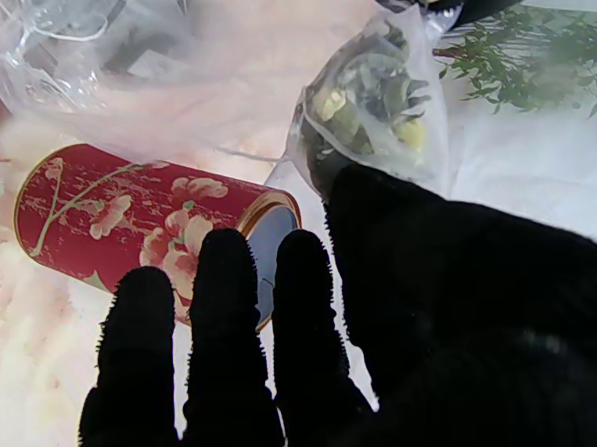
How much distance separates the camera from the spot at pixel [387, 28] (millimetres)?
Maybe 123 mm.
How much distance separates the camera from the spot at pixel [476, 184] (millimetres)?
Maybe 534 mm.
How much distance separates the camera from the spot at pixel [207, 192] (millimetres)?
Maybe 266 mm.
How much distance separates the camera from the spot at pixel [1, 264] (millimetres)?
Maybe 307 mm.
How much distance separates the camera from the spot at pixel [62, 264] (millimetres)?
Maybe 297 mm.
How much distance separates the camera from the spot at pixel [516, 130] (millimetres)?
Maybe 577 mm.
